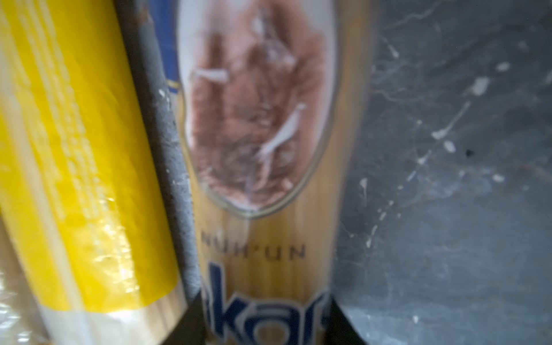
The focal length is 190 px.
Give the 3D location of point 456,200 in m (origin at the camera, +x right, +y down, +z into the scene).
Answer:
(0.076, 0.010, 0.077)

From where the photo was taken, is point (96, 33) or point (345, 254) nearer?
point (96, 33)

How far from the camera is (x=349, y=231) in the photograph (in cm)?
8.8

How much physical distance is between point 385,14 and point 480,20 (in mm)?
29

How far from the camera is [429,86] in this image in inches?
2.73

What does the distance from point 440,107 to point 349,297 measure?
87mm

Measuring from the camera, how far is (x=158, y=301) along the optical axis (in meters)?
0.095

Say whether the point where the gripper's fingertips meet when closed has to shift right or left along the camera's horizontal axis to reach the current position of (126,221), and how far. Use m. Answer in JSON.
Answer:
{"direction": "left", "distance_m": 0.058}

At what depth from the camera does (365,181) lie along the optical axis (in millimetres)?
81

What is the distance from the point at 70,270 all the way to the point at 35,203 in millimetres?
31

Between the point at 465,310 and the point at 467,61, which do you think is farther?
the point at 465,310

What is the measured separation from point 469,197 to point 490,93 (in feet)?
0.117

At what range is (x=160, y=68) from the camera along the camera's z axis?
8.5cm

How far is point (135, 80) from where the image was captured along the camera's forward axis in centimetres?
8.9

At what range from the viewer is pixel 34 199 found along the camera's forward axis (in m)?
0.080

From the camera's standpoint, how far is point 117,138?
7.7 cm

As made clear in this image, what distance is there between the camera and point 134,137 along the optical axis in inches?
3.21

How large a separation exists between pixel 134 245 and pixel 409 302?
12.9 centimetres

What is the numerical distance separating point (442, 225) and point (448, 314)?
0.043 m

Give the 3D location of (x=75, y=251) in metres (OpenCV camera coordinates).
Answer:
(-0.081, 0.032, 0.083)

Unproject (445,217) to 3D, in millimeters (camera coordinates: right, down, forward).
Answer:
(74, 17, 79)

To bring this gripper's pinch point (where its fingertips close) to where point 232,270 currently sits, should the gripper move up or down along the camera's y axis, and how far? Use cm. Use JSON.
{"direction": "up", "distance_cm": 2.7}

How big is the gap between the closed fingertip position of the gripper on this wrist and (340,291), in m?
0.039

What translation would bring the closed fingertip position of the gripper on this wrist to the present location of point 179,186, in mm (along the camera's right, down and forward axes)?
(-42, -44, 4)
